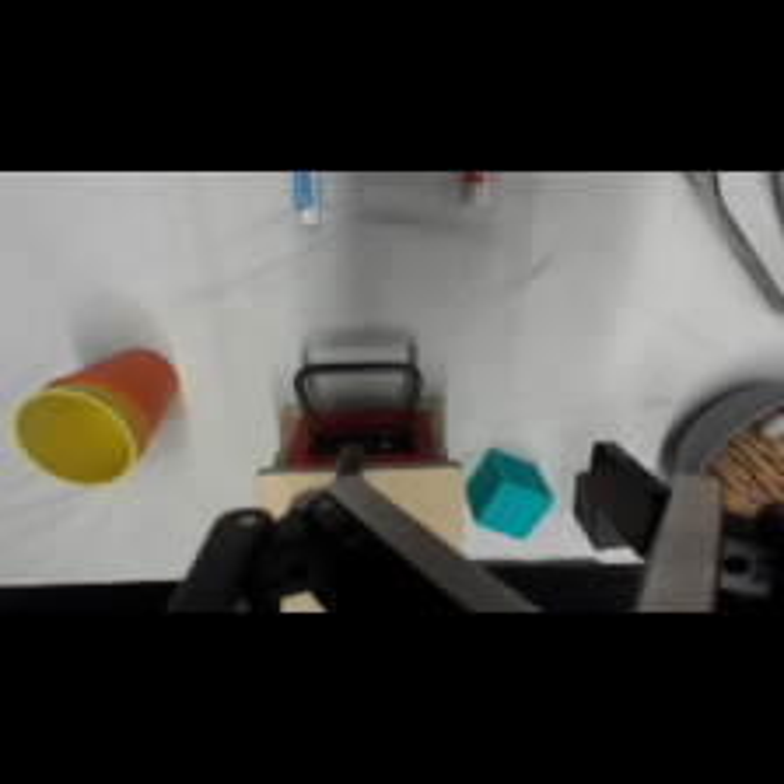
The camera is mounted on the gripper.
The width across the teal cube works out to 0.07 metres.
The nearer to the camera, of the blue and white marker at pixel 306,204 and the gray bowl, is the blue and white marker.
